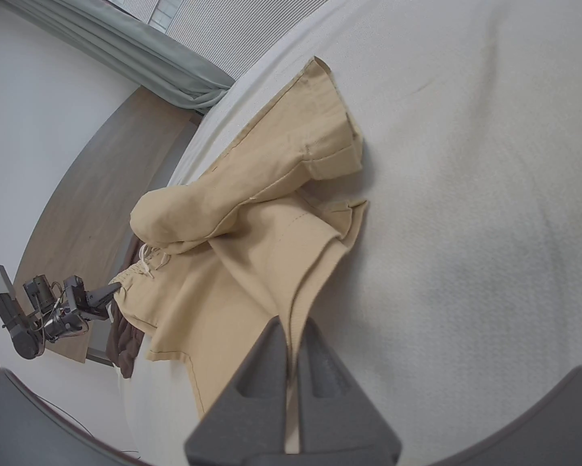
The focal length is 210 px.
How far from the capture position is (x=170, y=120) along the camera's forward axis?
3.341ft

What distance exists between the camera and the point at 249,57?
0.921 meters

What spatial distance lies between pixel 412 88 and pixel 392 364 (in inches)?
6.02

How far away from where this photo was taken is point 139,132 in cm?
88.8

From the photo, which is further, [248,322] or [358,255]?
[248,322]

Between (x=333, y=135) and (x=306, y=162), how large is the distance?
0.82 inches

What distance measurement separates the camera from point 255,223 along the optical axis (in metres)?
0.137

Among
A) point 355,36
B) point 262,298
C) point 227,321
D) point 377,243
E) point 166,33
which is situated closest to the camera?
point 377,243

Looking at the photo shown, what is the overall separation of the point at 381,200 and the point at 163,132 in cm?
129.1

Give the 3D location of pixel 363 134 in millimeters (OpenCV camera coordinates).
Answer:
(48, -64, 124)

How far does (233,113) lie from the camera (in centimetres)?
47.7

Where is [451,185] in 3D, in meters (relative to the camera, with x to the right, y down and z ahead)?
(0.069, -0.018, 0.075)

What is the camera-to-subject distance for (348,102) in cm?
14.8

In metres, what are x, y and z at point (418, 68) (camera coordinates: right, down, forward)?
(0.091, -0.112, 0.105)

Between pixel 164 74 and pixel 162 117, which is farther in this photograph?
pixel 162 117

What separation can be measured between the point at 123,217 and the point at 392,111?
1080 mm

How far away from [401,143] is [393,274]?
7.1 cm

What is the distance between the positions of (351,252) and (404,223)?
2.9 cm

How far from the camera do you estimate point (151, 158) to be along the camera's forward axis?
926 millimetres

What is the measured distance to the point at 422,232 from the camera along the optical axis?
0.080 metres

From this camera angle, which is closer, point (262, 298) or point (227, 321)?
point (262, 298)

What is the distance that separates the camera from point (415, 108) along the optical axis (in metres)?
0.100

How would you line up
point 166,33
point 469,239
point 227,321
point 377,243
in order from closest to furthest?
point 469,239, point 377,243, point 227,321, point 166,33
